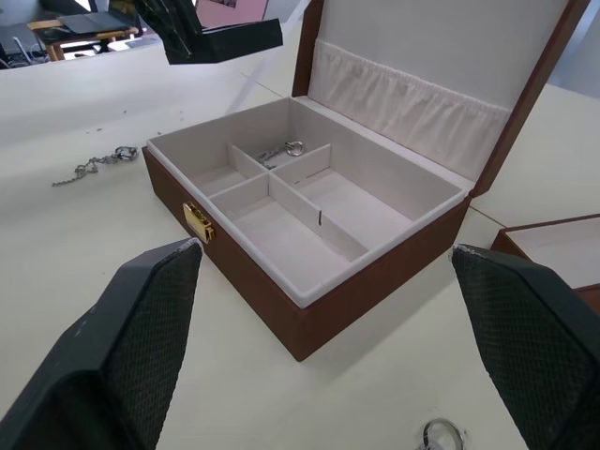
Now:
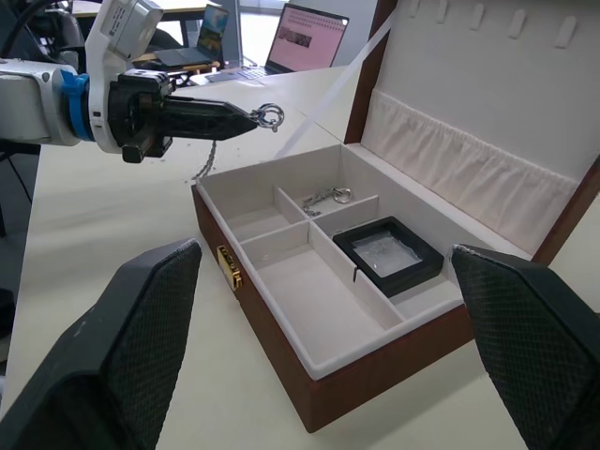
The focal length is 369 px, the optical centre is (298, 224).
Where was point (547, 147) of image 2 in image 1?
[483, 81]
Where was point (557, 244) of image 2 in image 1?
[496, 168]
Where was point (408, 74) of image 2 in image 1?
[349, 21]
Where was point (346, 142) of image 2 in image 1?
[294, 95]
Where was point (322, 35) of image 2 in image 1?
out of view
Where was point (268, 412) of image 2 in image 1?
[257, 349]
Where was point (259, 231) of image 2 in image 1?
[217, 189]
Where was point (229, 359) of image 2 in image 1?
[210, 310]
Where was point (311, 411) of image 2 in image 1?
[300, 339]
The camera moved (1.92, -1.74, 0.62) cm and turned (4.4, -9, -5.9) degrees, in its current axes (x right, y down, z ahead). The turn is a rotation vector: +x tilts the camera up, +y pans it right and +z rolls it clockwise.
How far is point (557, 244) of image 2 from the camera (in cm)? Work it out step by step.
In image 1: (496, 168)
Lens distortion: small
Without the rotation = (496, 168) rotated by (-4.4, 9, 5.9) degrees = (580, 218)
Disparity in y = 218 - 244 = -26 px
Pixels from centre = 218 - 224 = -6 px
Depth = (focal length * move down - pixels from centre * move ahead) / disparity = (369 * (-1.74) - (-6) * 0.62) / (-26) = (-642.06 - (-3.72)) / (-26) = -638.34 / (-26) = 24.6 cm
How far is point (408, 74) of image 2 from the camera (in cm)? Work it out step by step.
In image 1: (349, 21)
Lens distortion: small
Without the rotation = (349, 21) rotated by (-4.4, 9, 5.9) degrees = (426, 59)
Disparity in x = 426 - 408 = 18 px
Pixels from centre = 426 - 298 = 128 px
Depth = (focal length * move right - pixels from centre * move ahead) / disparity = (369 * 1.92 - 128 * 0.62) / 18 = (708.48 - 79.36) / 18 = 629.12 / 18 = 35.0 cm
